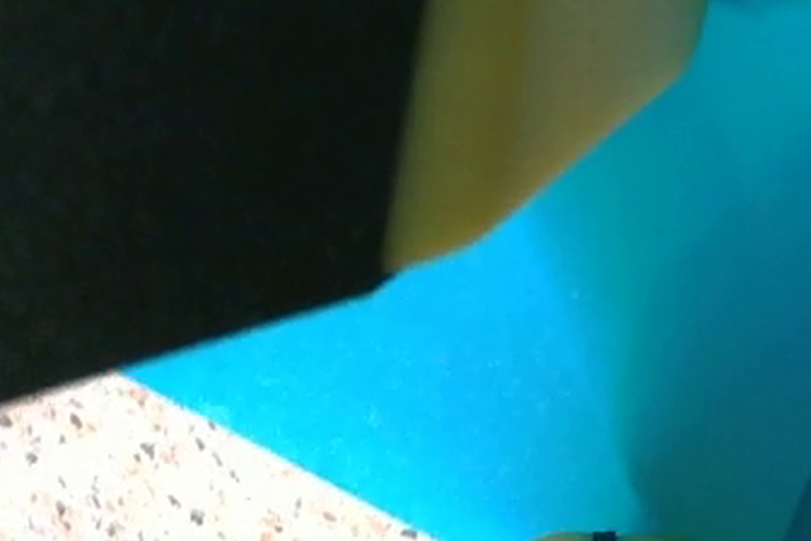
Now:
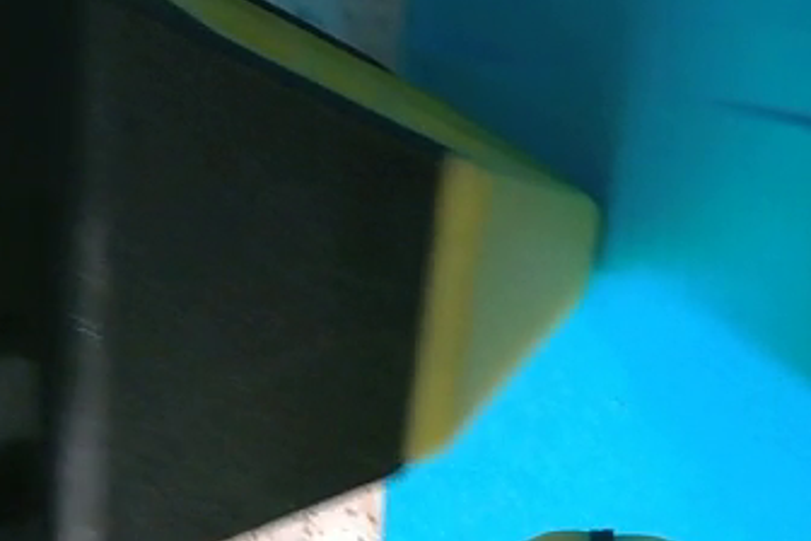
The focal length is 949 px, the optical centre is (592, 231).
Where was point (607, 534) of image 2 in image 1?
on the gripper
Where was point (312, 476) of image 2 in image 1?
moved
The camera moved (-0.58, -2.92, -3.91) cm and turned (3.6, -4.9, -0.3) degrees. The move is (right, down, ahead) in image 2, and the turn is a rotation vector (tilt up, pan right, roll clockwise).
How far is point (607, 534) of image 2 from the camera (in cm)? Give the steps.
Match in image 1: it moves with the camera, so can't triangulate
Estimated depth ≈ 8.8 cm
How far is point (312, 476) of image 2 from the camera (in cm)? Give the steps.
Match in image 1: it moved, so can't triangulate
Estimated depth ≈ 9.7 cm
